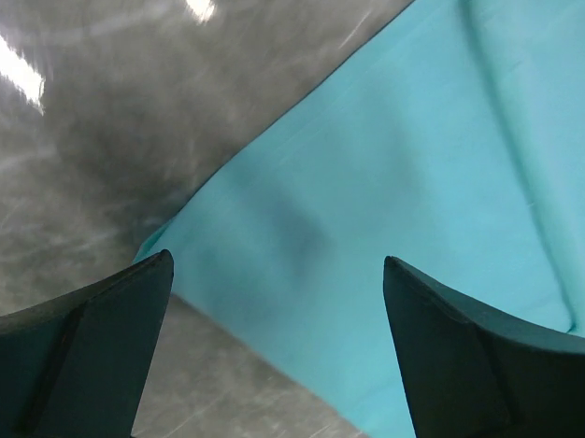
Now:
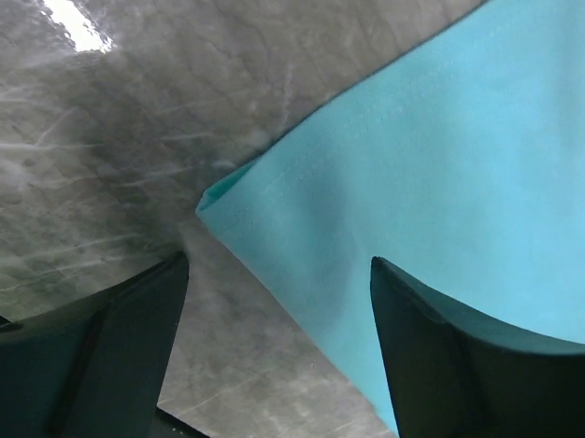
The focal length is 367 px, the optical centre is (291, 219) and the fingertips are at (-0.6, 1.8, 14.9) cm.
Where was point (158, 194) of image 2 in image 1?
[102, 253]
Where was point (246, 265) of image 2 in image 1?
[187, 300]
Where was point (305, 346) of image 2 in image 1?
[259, 362]
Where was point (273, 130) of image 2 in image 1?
[187, 189]
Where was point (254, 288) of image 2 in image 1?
[199, 319]
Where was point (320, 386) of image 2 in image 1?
[283, 397]
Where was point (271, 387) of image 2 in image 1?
[238, 404]
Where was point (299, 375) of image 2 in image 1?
[261, 390]
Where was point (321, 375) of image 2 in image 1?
[282, 388]
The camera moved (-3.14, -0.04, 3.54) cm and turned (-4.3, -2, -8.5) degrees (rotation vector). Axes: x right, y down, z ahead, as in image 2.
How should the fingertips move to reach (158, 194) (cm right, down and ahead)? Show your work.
Match in image 1: (102, 253)
Lens distortion: small
Corrected for the turn = (102, 253) rotated by (4.3, 2, 8.5) degrees = (117, 198)
Shift in x = 117 − 158 = -41 px
Pixels from centre = 117 − 291 = -174 px
Depth = (focal length × move right − pixels from centre × move ahead) ÷ shift = (367 × (-3.14) − (-174) × 3.54) ÷ (-41) = (-1152.38 − (-615.96)) ÷ (-41) = -536.42 ÷ (-41) = 13.1 cm
Right of the camera = (x − centre x) × depth ÷ focal length = (158 − 291) × 13.1 ÷ 367 = -4.7 cm
Down from the camera = (y − centre y) × depth ÷ focal length = (194 − 219) × 13.1 ÷ 367 = -0.9 cm
From the fingertips = (right, down, depth) − fingertips = (-4.7, -0.9, 13.1) − (-0.6, 1.8, 14.9) = (-4.1, -2.7, -1.8) cm
Between the fingers? no
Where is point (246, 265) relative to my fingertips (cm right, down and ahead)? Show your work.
Match in image 1: (187, 300)
Lens distortion: small
Corrected for the turn = (187, 300) rotated by (4.3, 2, 8.5) degrees = (193, 256)
Shift in x = 193 − 246 = -53 px
Pixels from centre = 193 − 291 = -98 px
Depth = (focal length × move right − pixels from centre × move ahead) ÷ shift = (367 × (-3.14) − (-98) × 3.54) ÷ (-53) = (-1152.38 − (-346.92)) ÷ (-53) = -805.46 ÷ (-53) = 15.2 cm
Right of the camera = (x − centre x) × depth ÷ focal length = (246 − 291) × 15.2 ÷ 367 = -1.9 cm
Down from the camera = (y − centre y) × depth ÷ focal length = (265 − 219) × 15.2 ÷ 367 = 1.9 cm
From the fingertips = (right, down, depth) − fingertips = (-1.9, 1.9, 15.2) − (-0.6, 1.8, 14.9) = (-1.3, 0.1, 0.3) cm
Between the fingers? yes
